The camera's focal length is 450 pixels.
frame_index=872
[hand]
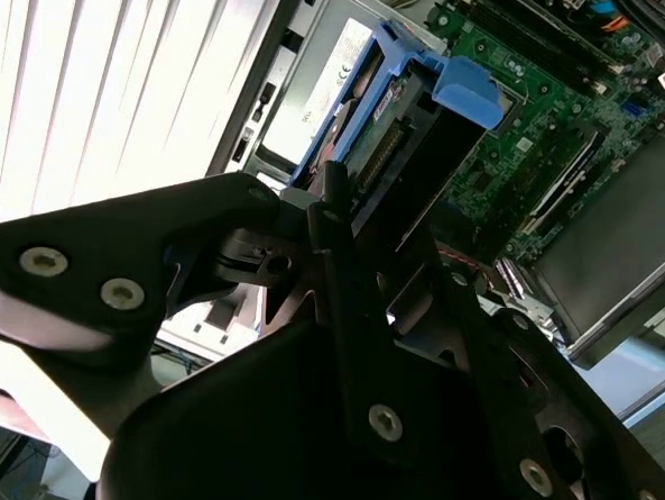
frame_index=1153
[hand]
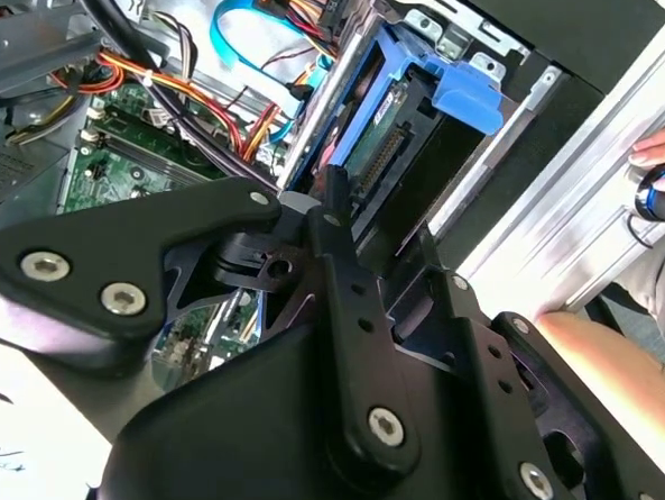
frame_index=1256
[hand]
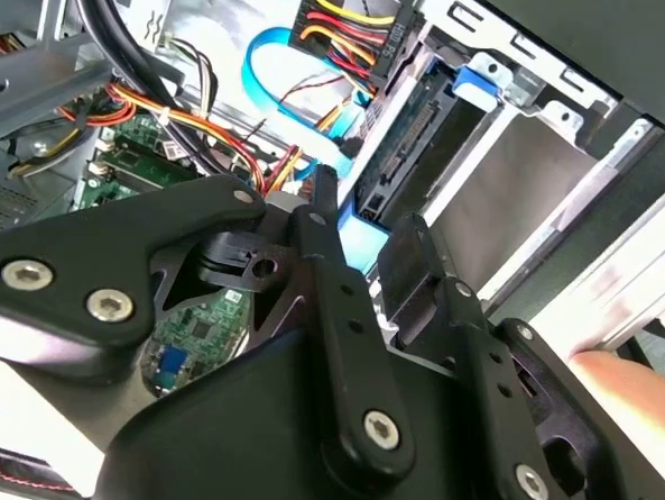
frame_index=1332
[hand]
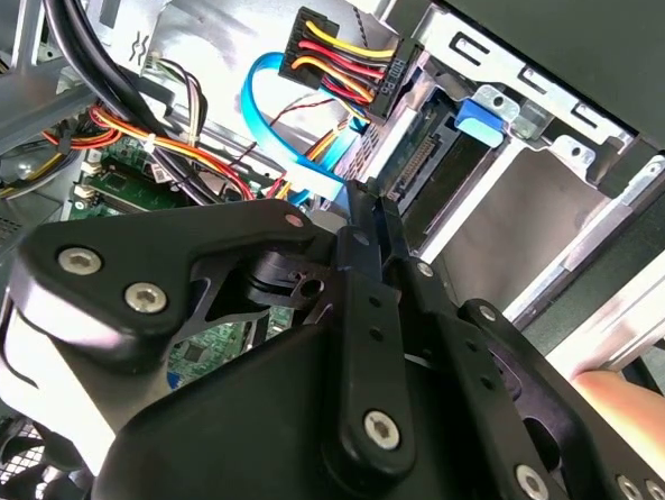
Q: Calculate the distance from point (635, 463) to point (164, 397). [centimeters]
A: Around 8.9 centimeters, point to point.
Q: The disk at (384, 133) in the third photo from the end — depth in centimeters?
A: The camera is 14.1 centimeters from the disk at (384, 133) in the third photo from the end.
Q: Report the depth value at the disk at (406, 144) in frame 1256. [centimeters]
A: 18.3 centimeters, roughly.
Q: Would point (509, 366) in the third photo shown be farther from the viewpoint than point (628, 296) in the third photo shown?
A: no
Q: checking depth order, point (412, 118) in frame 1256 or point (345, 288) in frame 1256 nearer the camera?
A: Point (345, 288) in frame 1256 is the nearer one.
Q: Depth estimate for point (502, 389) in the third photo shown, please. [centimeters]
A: It's about 8.8 centimeters away.
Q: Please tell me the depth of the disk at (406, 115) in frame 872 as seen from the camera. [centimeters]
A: 12.9 centimeters.
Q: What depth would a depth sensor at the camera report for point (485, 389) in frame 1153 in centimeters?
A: Maybe 8.3 centimeters.
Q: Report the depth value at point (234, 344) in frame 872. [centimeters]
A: The depth is 62.9 centimeters.
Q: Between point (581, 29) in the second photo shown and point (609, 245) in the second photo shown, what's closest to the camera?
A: Point (581, 29) in the second photo shown is closer to the camera.
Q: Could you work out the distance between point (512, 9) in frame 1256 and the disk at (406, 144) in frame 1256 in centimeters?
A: Just about 6.2 centimeters.
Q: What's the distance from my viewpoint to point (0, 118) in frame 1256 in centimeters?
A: 19.1 centimeters, roughly.
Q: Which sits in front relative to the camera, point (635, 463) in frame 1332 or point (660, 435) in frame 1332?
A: Point (635, 463) in frame 1332, by the look of it.
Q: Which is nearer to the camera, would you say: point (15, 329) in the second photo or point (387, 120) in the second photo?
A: I'd say point (15, 329) in the second photo.
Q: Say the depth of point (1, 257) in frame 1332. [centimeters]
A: It's roughly 28.0 centimeters from the lens.
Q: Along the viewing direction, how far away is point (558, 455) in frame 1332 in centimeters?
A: I'd estimate 9.2 centimeters.
